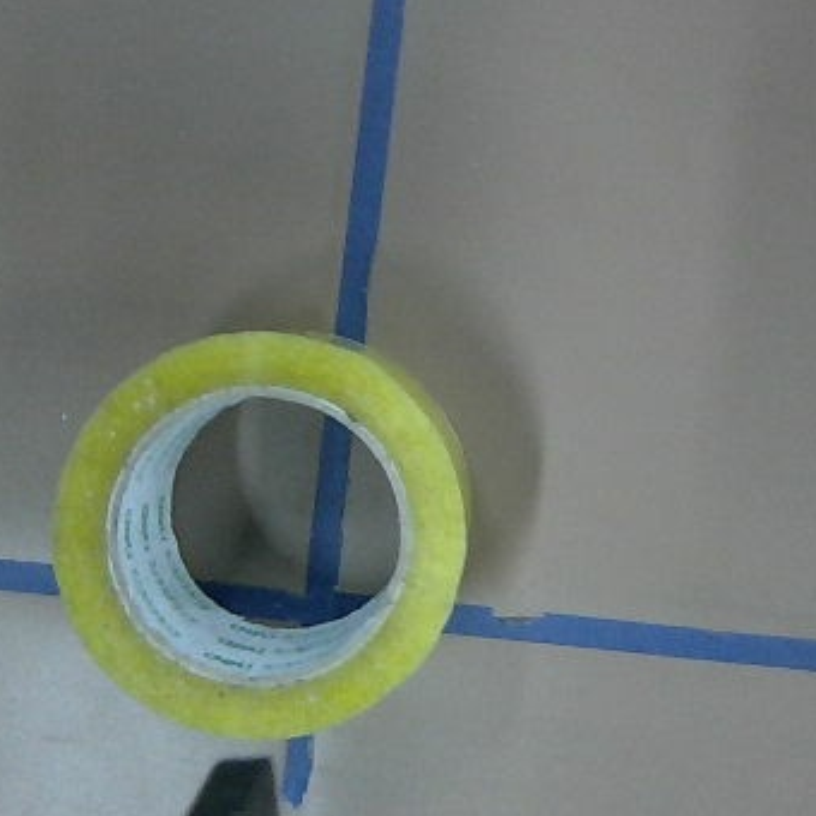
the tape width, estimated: 4.3 inches
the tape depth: 12.0 inches
